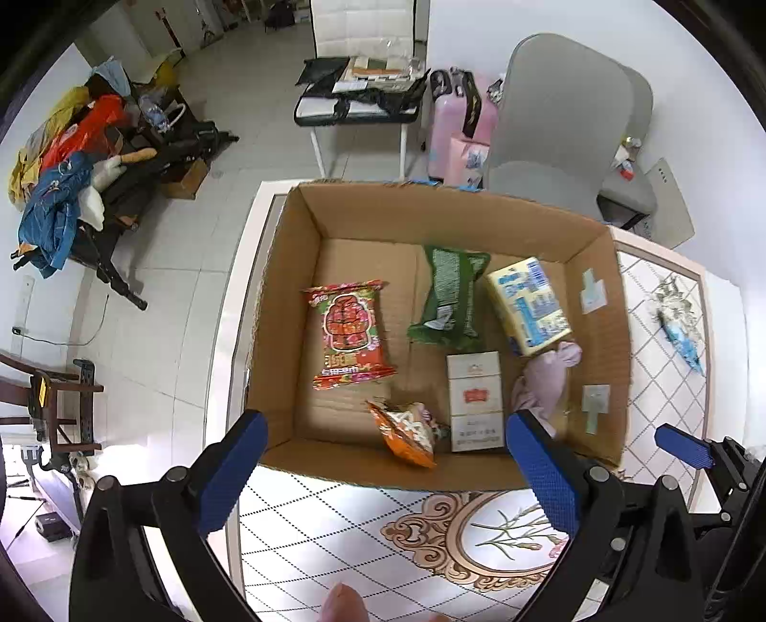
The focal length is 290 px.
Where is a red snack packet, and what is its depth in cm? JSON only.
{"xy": [350, 335], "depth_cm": 29.7}
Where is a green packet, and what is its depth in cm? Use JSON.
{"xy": [450, 297], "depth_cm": 28.8}
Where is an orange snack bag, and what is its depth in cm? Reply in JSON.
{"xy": [407, 433], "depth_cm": 23.7}
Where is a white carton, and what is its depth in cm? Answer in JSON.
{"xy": [474, 402], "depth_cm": 29.4}
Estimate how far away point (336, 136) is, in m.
1.288
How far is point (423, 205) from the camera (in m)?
0.270
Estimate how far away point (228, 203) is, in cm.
122.9
